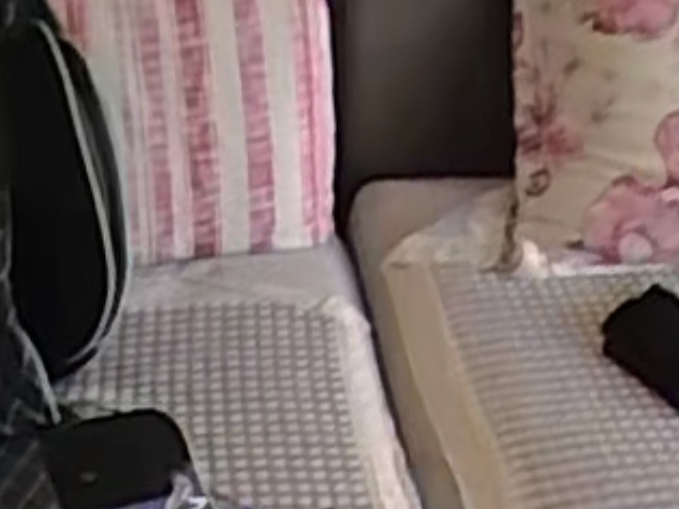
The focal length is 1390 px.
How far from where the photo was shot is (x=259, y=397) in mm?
1584

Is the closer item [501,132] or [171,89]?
[171,89]

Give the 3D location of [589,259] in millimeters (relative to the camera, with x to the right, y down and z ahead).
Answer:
(303, 7, 1681)

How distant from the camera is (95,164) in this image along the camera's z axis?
1727 mm

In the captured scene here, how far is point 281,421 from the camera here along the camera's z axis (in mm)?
1535

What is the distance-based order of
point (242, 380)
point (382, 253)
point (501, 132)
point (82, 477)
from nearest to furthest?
point (82, 477) → point (242, 380) → point (382, 253) → point (501, 132)

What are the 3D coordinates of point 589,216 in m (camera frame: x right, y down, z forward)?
(0.303, -0.046, 1.676)

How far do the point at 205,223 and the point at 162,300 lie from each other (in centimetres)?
18.1

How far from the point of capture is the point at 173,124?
1685 mm

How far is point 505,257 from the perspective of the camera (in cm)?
169.8

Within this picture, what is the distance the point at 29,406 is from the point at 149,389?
0.446 ft

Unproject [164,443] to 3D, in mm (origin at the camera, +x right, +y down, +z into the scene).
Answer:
(-188, 203, 1510)

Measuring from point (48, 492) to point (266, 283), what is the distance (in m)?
0.458

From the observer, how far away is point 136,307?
5.665 ft

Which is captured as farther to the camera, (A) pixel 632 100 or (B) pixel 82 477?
(A) pixel 632 100

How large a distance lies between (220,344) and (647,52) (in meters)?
0.612

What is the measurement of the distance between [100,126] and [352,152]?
0.324m

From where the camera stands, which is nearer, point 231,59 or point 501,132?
point 231,59

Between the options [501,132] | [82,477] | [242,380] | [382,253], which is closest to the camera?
[82,477]

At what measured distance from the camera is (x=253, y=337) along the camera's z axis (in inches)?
65.74

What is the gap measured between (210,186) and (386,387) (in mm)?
417

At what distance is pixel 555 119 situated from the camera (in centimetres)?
167.0

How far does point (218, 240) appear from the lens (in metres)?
1.911
